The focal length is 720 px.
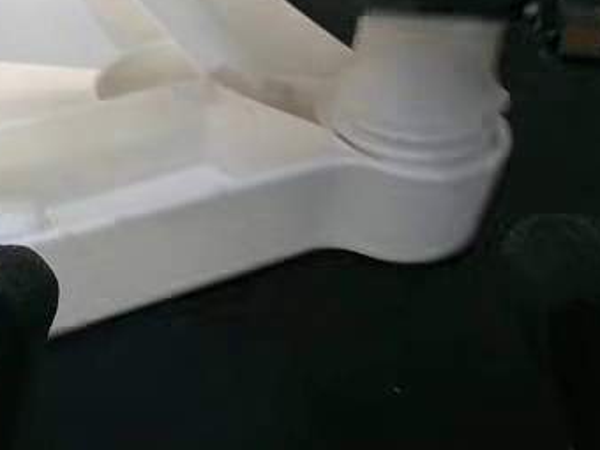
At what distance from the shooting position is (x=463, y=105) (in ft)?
0.67

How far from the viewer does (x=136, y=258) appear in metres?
0.20

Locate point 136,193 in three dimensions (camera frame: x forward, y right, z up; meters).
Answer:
(0.226, -0.052, 0.010)

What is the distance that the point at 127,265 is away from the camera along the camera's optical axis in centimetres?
19.8

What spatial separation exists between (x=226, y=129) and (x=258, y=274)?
0.155 feet

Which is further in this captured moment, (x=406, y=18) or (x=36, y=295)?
(x=406, y=18)

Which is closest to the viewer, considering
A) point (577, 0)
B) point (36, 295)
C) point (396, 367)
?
point (36, 295)

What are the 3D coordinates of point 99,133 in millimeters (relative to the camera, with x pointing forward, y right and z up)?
(216, -62, 28)

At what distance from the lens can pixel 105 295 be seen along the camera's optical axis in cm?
20.1

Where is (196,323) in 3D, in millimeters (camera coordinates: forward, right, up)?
(213, -31, -29)

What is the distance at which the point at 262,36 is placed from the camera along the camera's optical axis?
296mm

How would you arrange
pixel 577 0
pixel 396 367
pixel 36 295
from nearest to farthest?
pixel 36 295
pixel 577 0
pixel 396 367

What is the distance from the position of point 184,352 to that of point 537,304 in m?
0.13

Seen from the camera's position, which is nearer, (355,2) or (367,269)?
(355,2)

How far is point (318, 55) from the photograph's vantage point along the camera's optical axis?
0.26m

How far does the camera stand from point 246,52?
12.18 inches

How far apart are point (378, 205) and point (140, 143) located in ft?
0.25

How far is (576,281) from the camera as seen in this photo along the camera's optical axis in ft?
0.29

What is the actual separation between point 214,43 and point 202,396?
0.581 ft

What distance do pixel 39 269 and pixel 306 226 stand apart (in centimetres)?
13.1

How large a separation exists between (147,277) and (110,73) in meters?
0.07

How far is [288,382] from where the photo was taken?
203mm
